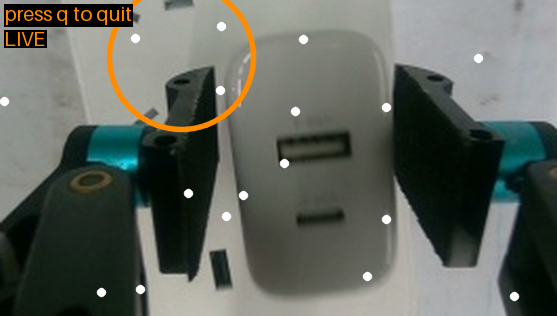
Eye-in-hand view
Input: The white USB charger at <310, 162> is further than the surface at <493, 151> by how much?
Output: approx. 26 mm
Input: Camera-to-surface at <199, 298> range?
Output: approx. 138 mm
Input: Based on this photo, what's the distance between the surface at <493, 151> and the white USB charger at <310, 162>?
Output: approx. 39 mm
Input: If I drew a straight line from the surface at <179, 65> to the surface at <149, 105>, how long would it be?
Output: approx. 14 mm
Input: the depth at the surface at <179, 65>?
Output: approx. 120 mm
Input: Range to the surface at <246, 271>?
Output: approx. 137 mm
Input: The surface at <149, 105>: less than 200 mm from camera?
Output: yes
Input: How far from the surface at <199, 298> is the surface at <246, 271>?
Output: approx. 16 mm
